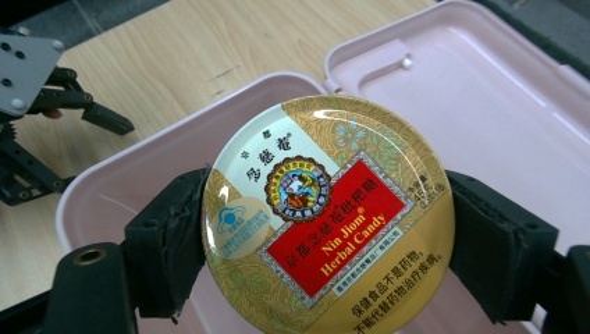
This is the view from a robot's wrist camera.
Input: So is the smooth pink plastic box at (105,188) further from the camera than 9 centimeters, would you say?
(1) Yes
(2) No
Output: (1) Yes
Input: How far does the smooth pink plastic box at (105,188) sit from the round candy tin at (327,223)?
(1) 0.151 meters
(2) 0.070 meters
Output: (1) 0.151 meters
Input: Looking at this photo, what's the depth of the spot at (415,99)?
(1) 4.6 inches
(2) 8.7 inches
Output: (2) 8.7 inches
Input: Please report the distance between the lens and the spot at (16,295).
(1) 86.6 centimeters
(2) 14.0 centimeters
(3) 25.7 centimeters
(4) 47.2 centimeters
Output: (3) 25.7 centimeters
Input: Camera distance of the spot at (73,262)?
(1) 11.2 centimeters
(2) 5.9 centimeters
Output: (2) 5.9 centimeters
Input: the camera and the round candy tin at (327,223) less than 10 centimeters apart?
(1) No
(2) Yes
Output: (2) Yes
